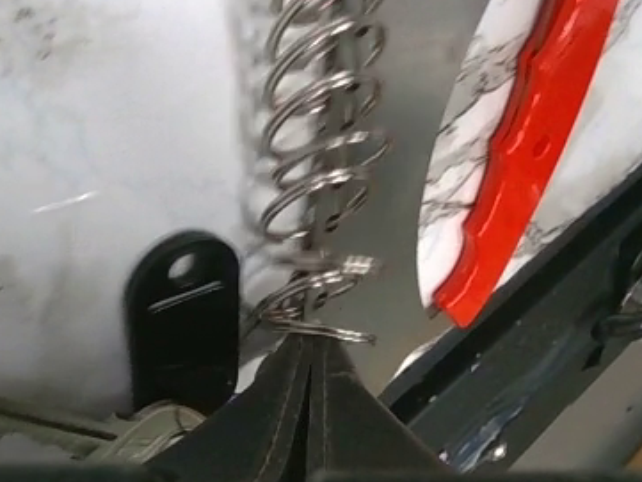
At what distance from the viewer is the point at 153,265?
0.117m

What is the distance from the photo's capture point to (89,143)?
9.9cm

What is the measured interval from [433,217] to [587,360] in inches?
8.09

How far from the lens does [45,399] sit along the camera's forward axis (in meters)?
0.116

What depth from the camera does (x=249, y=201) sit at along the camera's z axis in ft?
0.415

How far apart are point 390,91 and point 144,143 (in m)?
0.053

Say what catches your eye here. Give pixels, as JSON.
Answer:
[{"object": "chain", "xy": [326, 91]}]

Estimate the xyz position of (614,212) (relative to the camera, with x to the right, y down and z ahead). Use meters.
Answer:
(0.125, -0.012, 0.293)

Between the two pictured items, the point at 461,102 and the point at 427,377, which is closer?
the point at 461,102

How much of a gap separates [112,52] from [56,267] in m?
0.033

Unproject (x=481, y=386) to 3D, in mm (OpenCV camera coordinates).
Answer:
(62, 56, 265)

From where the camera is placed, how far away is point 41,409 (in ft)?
0.380

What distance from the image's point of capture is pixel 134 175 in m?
0.106

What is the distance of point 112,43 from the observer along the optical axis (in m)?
0.094

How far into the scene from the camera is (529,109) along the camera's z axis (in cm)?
16.8

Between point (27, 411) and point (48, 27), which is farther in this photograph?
point (27, 411)
